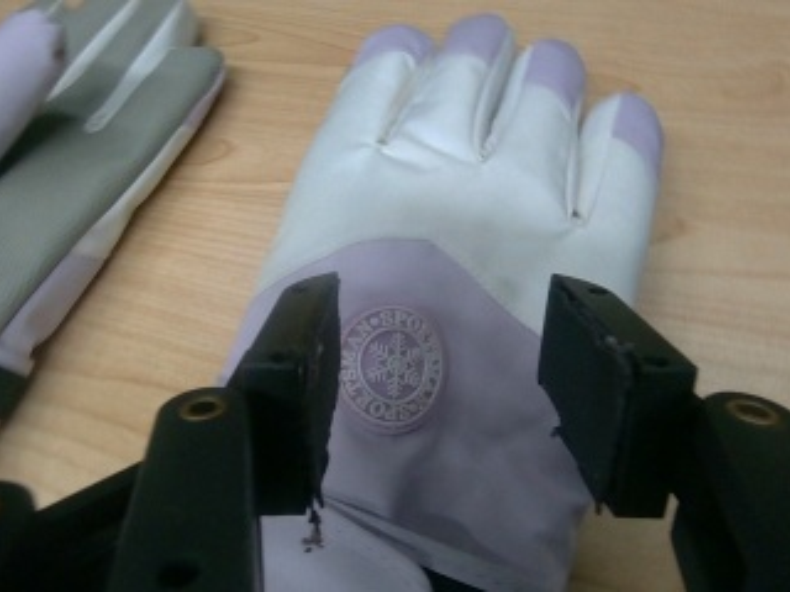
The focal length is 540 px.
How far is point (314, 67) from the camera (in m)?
0.229
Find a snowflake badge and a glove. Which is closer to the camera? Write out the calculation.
Snowflake badge: at (391, 373), depth ≈ 12.7 cm
Glove: at (460, 198), depth ≈ 15.5 cm
Depths: 12.7 < 15.5
Answer: snowflake badge
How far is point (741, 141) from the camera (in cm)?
18.4
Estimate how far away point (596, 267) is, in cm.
14.1
